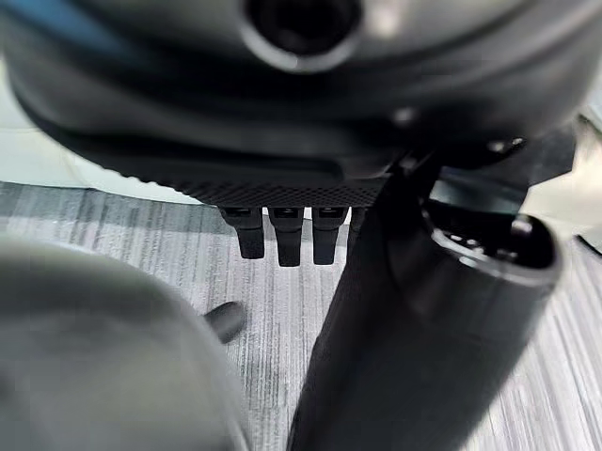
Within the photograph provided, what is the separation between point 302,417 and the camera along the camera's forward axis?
0.09 m

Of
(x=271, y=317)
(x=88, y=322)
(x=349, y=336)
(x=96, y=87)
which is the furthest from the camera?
(x=271, y=317)

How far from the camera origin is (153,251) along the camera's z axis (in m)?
0.63

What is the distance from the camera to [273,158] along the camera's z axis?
6.0cm

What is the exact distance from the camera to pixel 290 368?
1.944 feet

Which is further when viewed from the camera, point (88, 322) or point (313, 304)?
point (313, 304)

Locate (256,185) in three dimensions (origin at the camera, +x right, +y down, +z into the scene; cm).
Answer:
(-1.5, -1.3, 7.5)

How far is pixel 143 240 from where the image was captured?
63.3 cm

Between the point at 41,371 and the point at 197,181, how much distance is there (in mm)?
117

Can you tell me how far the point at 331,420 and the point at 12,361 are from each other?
13.0cm

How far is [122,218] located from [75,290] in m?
0.58

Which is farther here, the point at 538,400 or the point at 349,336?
the point at 538,400

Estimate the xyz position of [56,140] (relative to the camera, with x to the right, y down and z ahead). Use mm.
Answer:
(-56, -21, 62)

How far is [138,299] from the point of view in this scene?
0.569 feet

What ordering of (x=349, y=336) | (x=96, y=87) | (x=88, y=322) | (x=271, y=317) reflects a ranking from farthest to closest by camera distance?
1. (x=271, y=317)
2. (x=88, y=322)
3. (x=349, y=336)
4. (x=96, y=87)

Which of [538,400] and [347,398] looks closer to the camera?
[347,398]

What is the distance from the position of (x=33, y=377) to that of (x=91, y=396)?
0.076 ft

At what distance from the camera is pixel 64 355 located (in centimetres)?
12.4

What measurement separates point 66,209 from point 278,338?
21.02 inches

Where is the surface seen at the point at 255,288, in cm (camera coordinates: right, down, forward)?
(-13.5, 12.0, 64.7)

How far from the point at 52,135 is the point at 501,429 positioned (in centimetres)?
95.2

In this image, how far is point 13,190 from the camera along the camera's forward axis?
0.59 metres

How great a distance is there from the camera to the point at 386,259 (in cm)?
6.2
